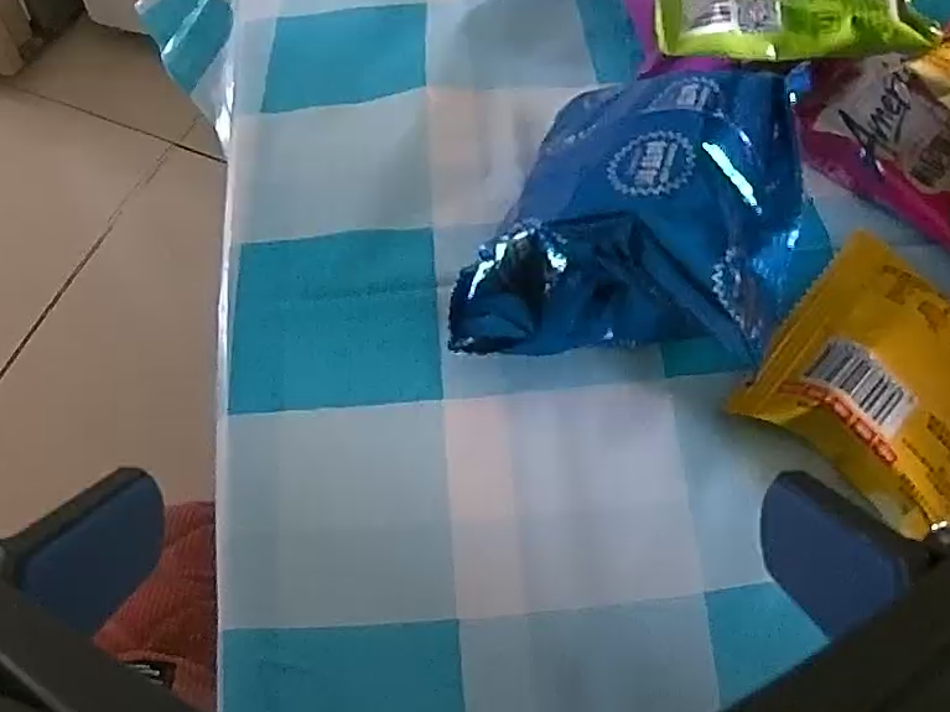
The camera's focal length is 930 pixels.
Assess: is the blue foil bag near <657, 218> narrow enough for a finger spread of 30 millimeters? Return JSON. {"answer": false}
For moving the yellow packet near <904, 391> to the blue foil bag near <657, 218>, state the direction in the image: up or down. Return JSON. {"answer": "up"}
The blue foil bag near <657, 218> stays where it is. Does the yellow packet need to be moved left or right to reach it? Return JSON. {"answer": "left"}
